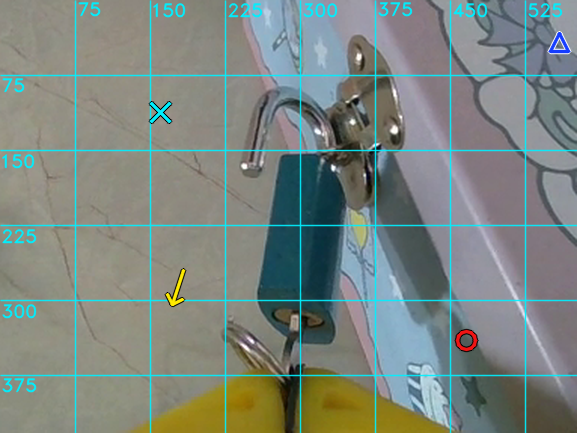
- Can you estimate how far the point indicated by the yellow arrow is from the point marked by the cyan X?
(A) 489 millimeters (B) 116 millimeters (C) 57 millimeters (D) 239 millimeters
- (C) 57 millimeters
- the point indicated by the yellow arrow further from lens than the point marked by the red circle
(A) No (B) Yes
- (B) Yes
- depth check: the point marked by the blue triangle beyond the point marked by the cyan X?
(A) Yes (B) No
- (B) No
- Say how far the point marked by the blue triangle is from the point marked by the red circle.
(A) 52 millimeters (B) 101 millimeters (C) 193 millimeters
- (A) 52 millimeters
